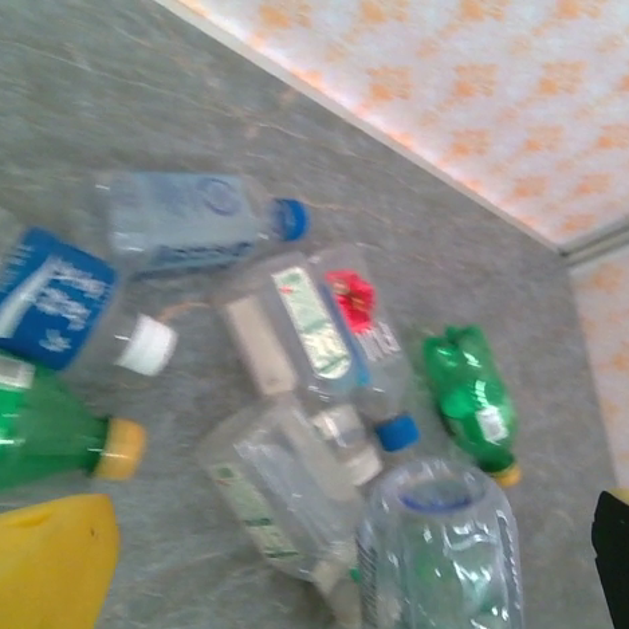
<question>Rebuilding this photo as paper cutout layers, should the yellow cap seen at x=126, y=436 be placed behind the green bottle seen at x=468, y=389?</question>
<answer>no</answer>
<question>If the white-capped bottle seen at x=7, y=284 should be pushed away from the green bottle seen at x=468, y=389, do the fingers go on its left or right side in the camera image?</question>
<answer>right</answer>
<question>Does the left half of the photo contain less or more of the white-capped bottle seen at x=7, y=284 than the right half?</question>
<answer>more</answer>
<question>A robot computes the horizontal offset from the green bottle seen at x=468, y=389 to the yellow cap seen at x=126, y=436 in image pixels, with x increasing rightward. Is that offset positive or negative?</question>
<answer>negative</answer>
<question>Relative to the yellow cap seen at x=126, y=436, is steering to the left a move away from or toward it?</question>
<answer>toward</answer>
